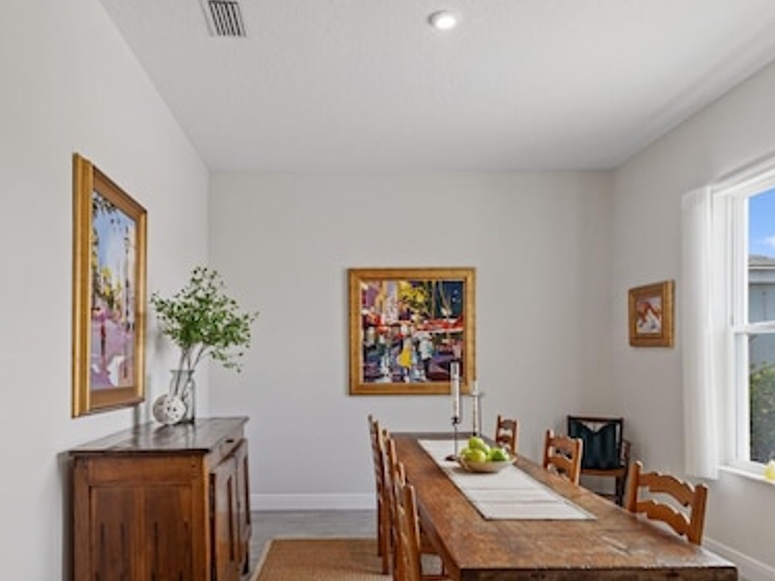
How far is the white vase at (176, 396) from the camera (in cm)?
396.9
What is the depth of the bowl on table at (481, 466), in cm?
298.6
